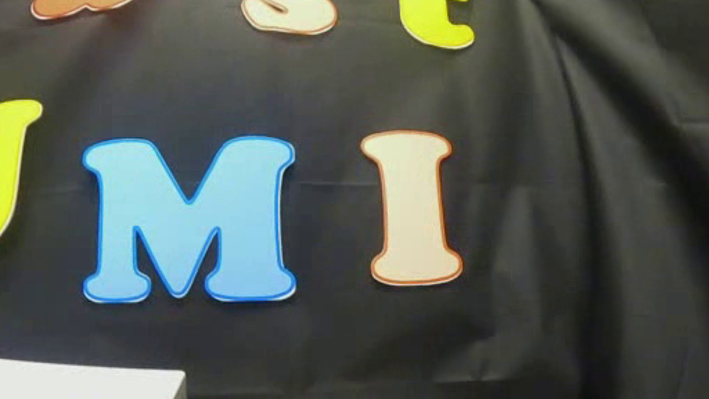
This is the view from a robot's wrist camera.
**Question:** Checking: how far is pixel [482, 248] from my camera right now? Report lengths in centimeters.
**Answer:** 75.5 cm

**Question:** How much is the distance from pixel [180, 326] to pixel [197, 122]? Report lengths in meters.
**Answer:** 0.369 m

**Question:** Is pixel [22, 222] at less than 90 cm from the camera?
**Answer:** yes

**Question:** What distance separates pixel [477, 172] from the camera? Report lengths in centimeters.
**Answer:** 78.6 cm

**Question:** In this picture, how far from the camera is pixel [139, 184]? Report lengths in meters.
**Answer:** 0.625 m

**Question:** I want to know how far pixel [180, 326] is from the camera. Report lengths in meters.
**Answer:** 0.599 m

